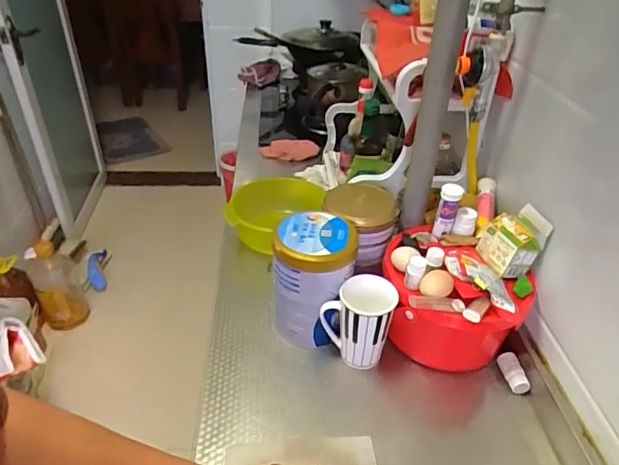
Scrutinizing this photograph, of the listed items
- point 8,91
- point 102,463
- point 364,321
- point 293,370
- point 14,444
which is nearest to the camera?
point 14,444

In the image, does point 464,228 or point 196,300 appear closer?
point 464,228

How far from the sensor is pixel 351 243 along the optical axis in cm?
69.8

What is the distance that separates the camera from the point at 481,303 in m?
0.673

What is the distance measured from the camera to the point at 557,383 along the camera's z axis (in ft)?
2.254

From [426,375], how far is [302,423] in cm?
21.5

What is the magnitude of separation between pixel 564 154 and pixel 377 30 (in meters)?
0.481

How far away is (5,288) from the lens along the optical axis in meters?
1.662

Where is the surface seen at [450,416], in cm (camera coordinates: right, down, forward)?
(21.5, 27.9, 71.6)

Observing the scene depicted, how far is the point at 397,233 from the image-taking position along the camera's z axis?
2.657ft

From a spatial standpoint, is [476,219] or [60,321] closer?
[476,219]

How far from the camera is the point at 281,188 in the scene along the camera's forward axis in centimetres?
102.0

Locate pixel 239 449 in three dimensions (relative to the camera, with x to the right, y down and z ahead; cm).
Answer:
(-9.4, 29.3, 63.4)

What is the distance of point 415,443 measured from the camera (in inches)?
26.43

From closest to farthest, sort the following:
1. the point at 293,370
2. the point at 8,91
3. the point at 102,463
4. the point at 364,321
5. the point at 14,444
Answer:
the point at 14,444, the point at 102,463, the point at 364,321, the point at 293,370, the point at 8,91

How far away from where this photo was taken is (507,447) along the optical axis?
2.216 ft

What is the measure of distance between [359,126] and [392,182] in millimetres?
220

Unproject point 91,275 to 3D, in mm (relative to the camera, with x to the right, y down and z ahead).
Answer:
(-963, 188, 2080)

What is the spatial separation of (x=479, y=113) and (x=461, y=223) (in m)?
0.194

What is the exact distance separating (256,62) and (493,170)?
57.07 inches

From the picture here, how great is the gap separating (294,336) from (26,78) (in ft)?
5.681

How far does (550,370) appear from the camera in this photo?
2.296 feet

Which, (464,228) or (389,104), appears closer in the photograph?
(464,228)
